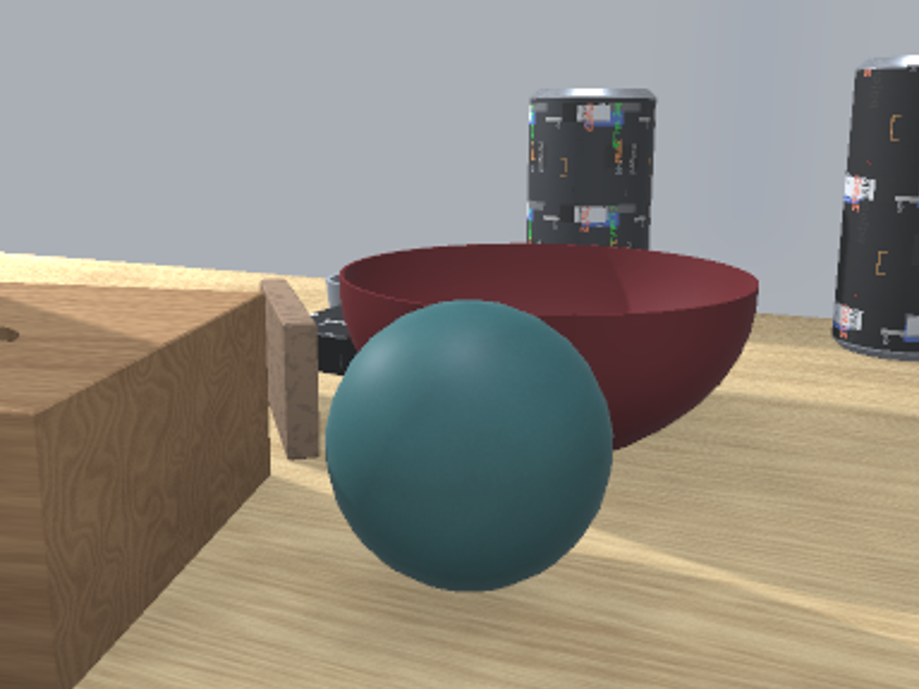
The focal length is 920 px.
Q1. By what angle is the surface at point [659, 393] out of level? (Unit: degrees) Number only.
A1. 62

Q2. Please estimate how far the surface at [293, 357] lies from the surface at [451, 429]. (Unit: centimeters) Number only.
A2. 11

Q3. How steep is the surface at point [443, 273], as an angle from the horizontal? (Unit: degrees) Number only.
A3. 81

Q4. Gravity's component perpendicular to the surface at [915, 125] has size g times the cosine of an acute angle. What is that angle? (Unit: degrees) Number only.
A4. 90

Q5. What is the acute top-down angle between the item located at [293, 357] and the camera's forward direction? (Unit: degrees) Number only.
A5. 17

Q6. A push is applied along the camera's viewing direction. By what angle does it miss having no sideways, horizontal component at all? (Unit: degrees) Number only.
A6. 76

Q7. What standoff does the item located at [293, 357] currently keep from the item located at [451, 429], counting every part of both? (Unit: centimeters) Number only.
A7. 5

